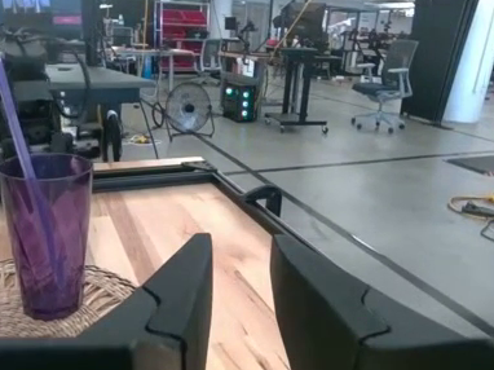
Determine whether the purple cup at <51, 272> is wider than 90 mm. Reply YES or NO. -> NO
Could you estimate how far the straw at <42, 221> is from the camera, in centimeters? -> 37.7 cm
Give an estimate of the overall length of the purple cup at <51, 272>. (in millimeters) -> 167 mm
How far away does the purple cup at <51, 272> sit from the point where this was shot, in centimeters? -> 40.0 cm
